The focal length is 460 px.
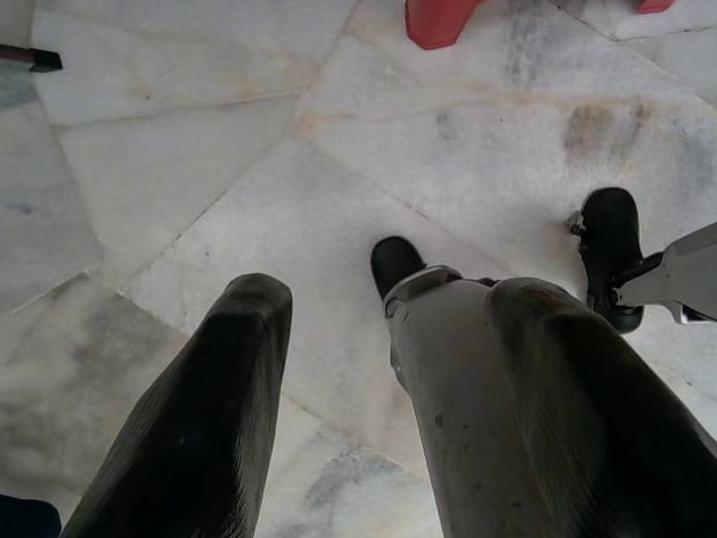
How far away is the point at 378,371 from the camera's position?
0.639 meters

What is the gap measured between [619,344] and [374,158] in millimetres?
563

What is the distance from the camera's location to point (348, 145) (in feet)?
2.000

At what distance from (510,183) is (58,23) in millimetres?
625

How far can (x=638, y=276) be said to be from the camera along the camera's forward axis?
49.8cm

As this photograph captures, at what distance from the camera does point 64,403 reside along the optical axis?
66.1 centimetres

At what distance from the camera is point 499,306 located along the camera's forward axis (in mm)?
97

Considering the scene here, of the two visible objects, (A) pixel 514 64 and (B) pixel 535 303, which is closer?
(B) pixel 535 303

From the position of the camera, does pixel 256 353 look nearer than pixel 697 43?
Yes

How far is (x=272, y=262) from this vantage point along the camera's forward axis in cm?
62.8

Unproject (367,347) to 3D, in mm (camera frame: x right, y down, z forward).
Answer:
(13, 107, 636)

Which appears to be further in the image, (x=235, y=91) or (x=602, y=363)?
(x=235, y=91)

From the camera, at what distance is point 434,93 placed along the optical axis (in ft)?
1.971

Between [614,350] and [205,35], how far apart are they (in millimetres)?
660

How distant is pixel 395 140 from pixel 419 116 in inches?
1.71

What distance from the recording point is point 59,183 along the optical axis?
2.047 feet

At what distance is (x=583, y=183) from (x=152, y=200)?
0.572 metres

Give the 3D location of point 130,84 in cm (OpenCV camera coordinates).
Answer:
(-29.9, -24.1, 60.8)

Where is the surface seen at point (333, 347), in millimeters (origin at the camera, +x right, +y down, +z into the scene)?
(-33, 107, 638)

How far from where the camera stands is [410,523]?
66.5 centimetres

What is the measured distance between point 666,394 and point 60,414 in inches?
30.87
